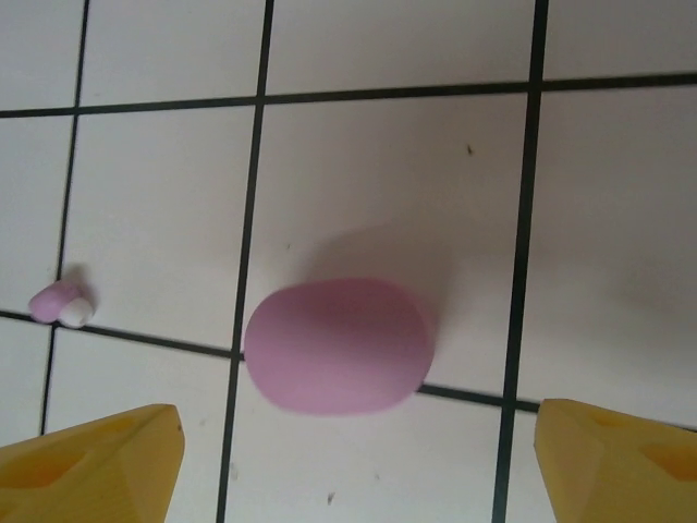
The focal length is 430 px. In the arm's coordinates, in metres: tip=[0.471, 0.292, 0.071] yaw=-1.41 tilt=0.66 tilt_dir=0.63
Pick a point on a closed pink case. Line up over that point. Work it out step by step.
Closed pink case: pixel (335, 347)
Where the gripper would land: (396, 395)
Gap right in the picture ≈ -0.018 m
Gap up in the picture ≈ 0.014 m
Picture right, in the arm's axes = (cos(yaw), sin(yaw)) = (cos(-1.41), sin(-1.41)) = (0.160, -0.987)
Picture up, in the arm's axes = (-sin(yaw), cos(yaw)) = (0.987, 0.160)
Move = gap right × picture right + gap up × picture up = -0.018 × (0.160, -0.987) + 0.014 × (0.987, 0.160) = (0.011, 0.020) m
Goal = tip + move = (0.471, 0.292) + (0.011, 0.020) = (0.482, 0.312) m
Length of the move = √(0.011² + 0.020²) = 0.023 m
Lined up already (within 0.02 m)? 0.023 ≥ 0.02, so no
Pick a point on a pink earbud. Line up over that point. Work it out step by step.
Pink earbud: pixel (60, 304)
Where the gripper would land: (396, 395)
Gap right in the picture ≈ -0.149 m
Gap up in the picture ≈ 0.031 m
Picture right, in the arm's axes = (cos(yaw), sin(yaw)) = (cos(-1.41), sin(-1.41)) = (0.160, -0.987)
Picture up, in the arm's axes = (-sin(yaw), cos(yaw)) = (0.987, 0.160)
Move = gap right × picture right + gap up × picture up = -0.149 × (0.160, -0.987) + 0.031 × (0.987, 0.160) = (0.007, 0.152) m
Goal = tip + move = (0.471, 0.292) + (0.007, 0.152) = (0.478, 0.444) m
Length of the move = √(0.007² + 0.152²) = 0.152 m
Lined up already (within 0.02 m)? 0.152 ≥ 0.02, so no
